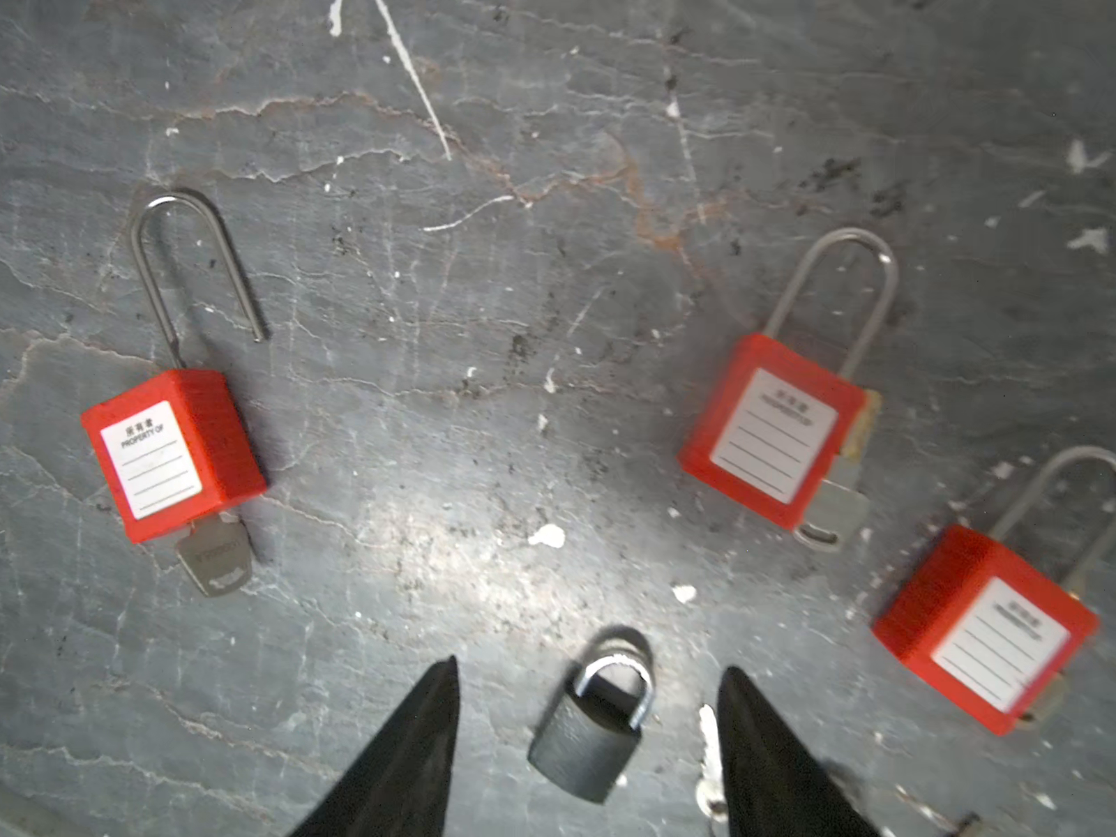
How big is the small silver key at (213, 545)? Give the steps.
Physical size ≈ 2.6 cm
Opposite edges: (200, 519), (235, 589)
Apparent size = sqrt((235 - 200)^2 + (589 - 519)^2) = 78 px
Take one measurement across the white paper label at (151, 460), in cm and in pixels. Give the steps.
Physical size ≈ 3.0 cm
Opposite edges: (134, 416), (169, 505)
Apparent size = sqrt((169 - 134)^2 + (505 - 416)^2) = 96 px
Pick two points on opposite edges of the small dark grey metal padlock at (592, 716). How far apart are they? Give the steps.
Physical size ≈ 3.1 cm
Opposite edges: (560, 697), (638, 744)
Apparent size = sqrt((638 - 560)^2 + (744 - 697)^2) = 91 px
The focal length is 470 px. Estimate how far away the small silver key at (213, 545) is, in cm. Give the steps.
Distance = focal length * physical size / apparent size = 470 * 2.6 / 78 = 15.7 cm
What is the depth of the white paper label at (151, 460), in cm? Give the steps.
Distance = focal length * physical size / apparent size = 470 * 3.0 / 96 = 14.7 cm
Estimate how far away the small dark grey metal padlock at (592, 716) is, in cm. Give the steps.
Distance = focal length * physical size / apparent size = 470 * 3.1 / 91 = 16.0 cm
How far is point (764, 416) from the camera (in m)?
0.141
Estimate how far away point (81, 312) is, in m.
0.177
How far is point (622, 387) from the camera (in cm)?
16.4
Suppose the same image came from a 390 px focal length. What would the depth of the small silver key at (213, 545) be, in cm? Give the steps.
Distance = focal length * physical size / apparent size = 390 * 2.6 / 78 = 13.0 cm
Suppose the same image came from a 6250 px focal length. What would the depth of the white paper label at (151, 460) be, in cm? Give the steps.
Distance = focal length * physical size / apparent size = 6250 * 3.0 / 96 = 195.3 cm
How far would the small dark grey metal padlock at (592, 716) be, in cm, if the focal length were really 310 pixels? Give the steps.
Distance = focal length * physical size / apparent size = 310 * 3.1 / 91 = 10.6 cm
